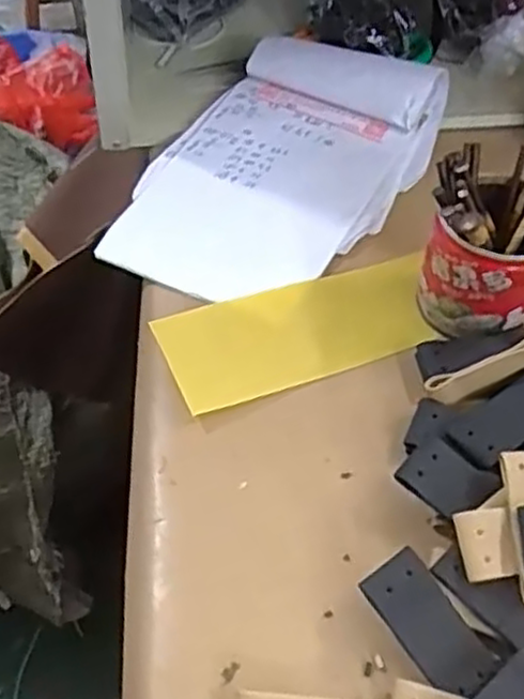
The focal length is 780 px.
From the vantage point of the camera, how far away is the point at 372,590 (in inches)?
12.78

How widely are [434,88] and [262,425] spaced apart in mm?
276

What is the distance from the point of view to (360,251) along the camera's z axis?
47.4cm

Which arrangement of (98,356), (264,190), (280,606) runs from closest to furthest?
1. (280,606)
2. (264,190)
3. (98,356)

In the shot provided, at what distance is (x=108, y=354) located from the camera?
2.185 ft

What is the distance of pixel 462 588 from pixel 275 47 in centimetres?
38.6

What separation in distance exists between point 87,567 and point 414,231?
0.599 metres

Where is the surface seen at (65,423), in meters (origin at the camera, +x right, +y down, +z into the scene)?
(-0.209, 0.078, 0.831)

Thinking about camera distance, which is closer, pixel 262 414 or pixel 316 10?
pixel 262 414

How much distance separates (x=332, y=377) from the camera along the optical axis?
16.28 inches

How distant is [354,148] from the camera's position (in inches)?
20.31

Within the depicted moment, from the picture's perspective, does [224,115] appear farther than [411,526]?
Yes

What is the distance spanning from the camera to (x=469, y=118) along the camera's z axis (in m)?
0.553

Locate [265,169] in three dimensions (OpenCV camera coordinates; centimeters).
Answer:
(0.2, -11.7, 50.5)

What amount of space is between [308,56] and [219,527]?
0.346m

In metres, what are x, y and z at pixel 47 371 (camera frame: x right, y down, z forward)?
(-0.188, 0.020, 0.680)

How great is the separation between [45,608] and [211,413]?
0.621 metres

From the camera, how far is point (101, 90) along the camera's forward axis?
0.507 meters

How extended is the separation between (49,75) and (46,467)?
82.3 centimetres

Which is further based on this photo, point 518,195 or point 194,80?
point 194,80

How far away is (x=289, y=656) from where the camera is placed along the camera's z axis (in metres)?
0.329

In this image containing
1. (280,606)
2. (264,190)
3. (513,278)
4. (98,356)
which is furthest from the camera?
(98,356)

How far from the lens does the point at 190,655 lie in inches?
12.84
